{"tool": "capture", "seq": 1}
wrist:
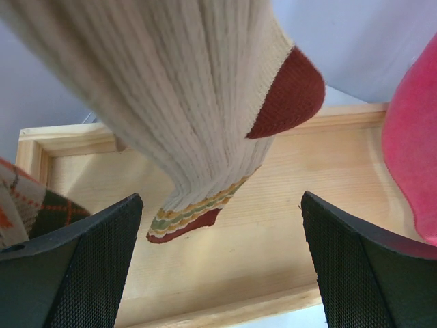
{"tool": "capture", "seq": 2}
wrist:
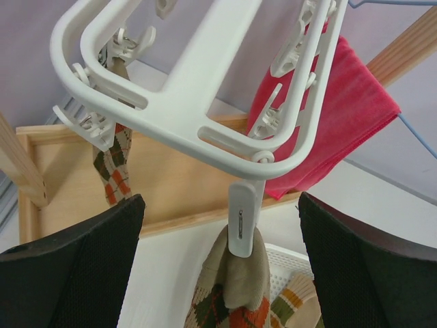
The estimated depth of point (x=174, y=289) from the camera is 19.8 in.
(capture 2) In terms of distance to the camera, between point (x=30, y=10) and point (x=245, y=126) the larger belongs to point (x=245, y=126).
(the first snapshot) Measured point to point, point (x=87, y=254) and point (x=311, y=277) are 11.6 in apart.
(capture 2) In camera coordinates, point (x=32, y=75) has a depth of 19.0 in.
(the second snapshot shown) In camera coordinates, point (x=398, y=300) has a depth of 2.5 in.
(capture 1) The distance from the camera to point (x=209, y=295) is 11.7 in.
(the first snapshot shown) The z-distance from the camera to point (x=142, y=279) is 11.5 in.
